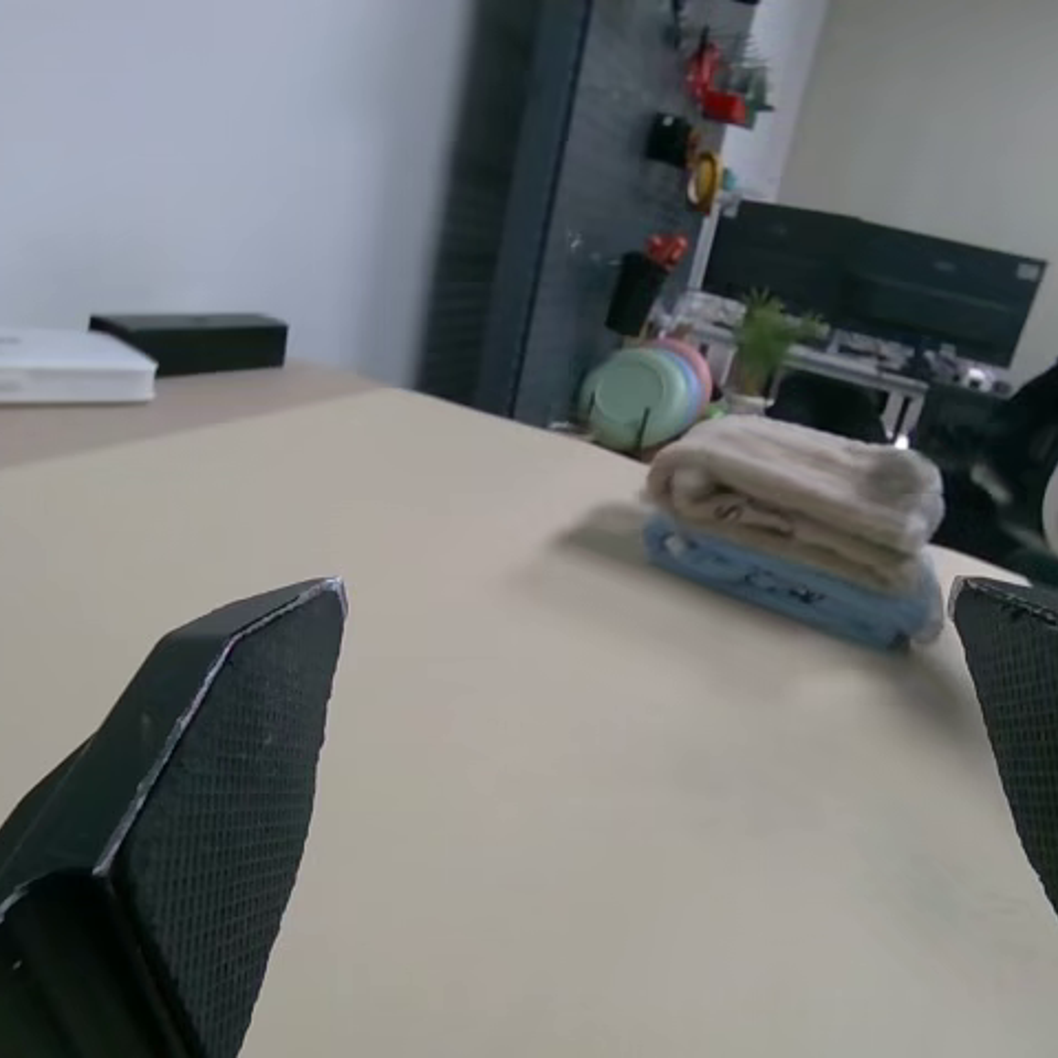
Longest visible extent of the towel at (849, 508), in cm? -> I'd put the towel at (849, 508) at 14.8 centimeters.
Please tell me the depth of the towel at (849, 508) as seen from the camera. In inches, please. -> About 17.9 inches.
